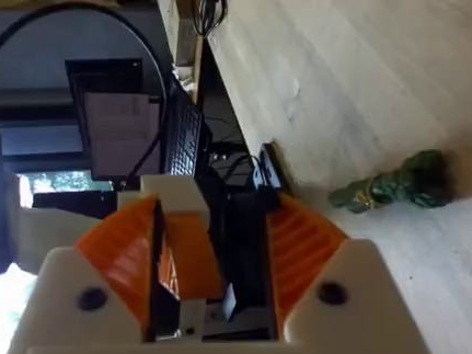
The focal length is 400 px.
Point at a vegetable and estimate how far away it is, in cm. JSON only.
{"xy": [395, 185], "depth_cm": 24.7}
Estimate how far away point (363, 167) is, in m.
0.327
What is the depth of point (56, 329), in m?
0.109
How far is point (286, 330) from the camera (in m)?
0.108
